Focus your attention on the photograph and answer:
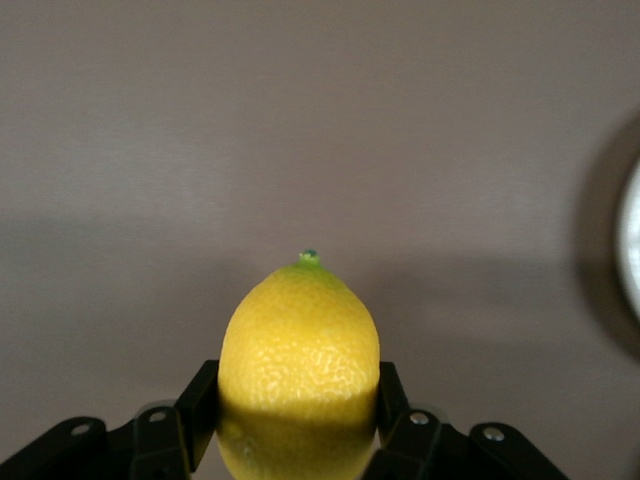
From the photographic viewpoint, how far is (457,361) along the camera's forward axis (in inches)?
10.17

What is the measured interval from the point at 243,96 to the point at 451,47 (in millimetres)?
138

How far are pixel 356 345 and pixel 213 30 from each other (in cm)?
22.2

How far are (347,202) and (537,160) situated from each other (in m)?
0.127

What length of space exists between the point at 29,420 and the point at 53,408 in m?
0.018

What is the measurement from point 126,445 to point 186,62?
8.85 inches

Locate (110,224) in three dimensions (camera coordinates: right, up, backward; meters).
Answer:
(-0.139, 0.013, -0.252)

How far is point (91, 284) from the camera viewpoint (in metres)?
0.253

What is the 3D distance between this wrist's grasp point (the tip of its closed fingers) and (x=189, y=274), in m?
0.126

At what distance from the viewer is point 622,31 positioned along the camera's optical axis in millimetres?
247

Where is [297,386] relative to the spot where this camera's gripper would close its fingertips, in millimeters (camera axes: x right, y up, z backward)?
(2, 18, 45)

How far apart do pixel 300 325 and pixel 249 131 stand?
0.163 metres

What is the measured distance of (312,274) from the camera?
0.146 m

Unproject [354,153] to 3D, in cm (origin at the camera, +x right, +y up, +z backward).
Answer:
(2.0, 5.9, -25.1)

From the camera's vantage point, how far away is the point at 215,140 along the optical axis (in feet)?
0.820

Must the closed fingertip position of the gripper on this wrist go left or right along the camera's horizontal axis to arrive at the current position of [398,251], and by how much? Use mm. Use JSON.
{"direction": "right", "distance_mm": 60}

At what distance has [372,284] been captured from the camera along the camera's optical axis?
25.5 cm

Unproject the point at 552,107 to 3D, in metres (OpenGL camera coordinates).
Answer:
(0.149, 0.089, -0.250)

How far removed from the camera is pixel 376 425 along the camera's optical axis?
0.139 m

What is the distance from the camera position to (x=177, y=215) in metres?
0.252

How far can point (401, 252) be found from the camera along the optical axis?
254 millimetres

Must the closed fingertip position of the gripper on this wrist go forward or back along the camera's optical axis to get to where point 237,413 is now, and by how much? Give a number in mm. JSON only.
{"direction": "back", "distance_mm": 39}
